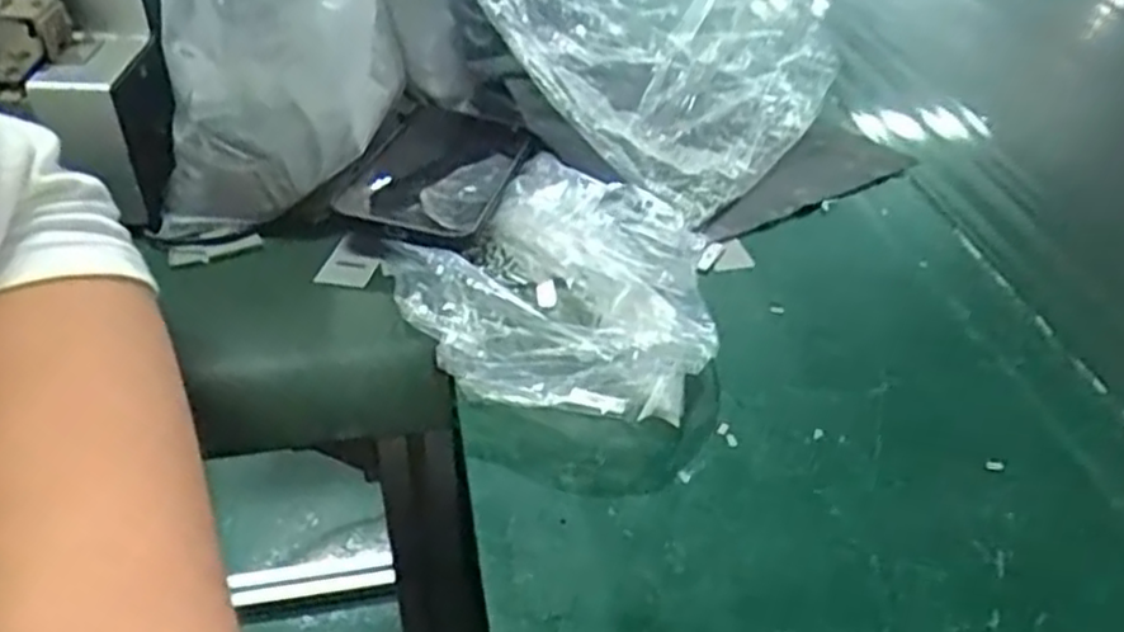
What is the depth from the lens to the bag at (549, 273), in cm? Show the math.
Edge pixels: (394, 297), (703, 297)
Actual size parallel to the image plane: about 14.2 cm
Size in the image = 703 - 394 = 309 px
Focal length: about 900 px
Depth = focal length * actual size / size in the image = 900 * 14.2 / 309 = 41.4 cm
